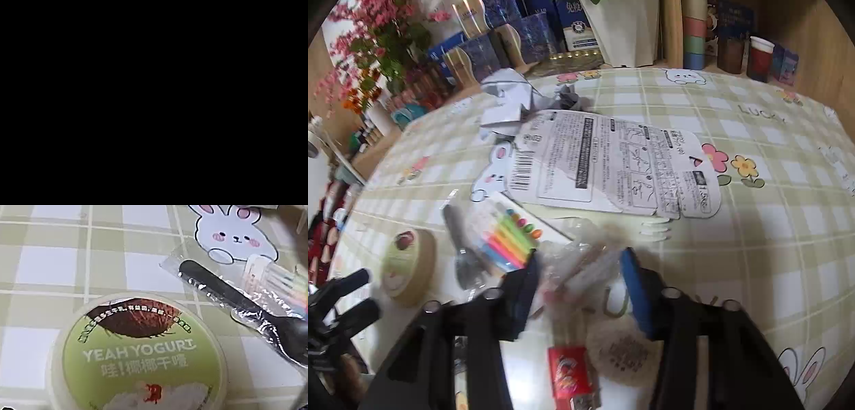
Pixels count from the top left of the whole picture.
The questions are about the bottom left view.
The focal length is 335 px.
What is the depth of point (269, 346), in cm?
19.3
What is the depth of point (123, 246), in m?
0.216
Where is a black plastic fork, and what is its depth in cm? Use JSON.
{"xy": [250, 305], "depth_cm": 20.0}
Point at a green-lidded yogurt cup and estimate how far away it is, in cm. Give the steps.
Position in the image: (136, 375)
Opposite edges: (48, 394), (224, 364)
Size in pixels = √((224 - 48)² + (394 - 364)²) = 179 px
Actual size ≈ 8.1 cm
Distance = focal length × actual size / size in pixels = 335 × 8.1 / 179 = 15.2 cm
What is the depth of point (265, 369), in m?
0.182
